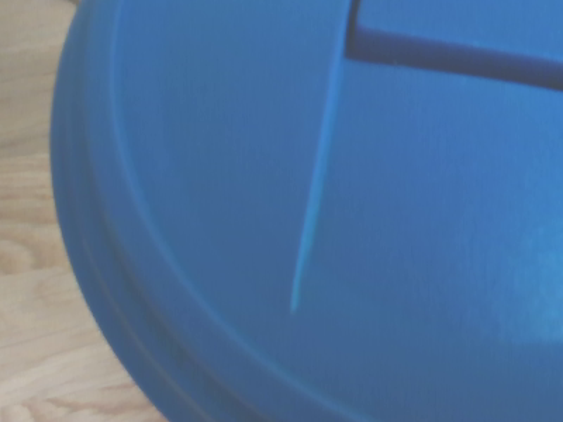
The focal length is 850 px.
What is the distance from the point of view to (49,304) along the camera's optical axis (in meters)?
0.32

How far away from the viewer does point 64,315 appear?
0.32m

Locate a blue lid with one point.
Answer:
[408,245]

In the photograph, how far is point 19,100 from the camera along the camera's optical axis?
1.160ft

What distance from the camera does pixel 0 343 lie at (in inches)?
12.44

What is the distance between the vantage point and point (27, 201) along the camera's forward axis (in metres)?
0.34

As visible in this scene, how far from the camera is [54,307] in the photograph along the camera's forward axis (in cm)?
32.3

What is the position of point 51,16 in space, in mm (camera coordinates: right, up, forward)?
(-100, 85, 369)

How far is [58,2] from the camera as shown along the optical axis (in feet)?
1.22

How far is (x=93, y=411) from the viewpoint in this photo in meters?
0.31
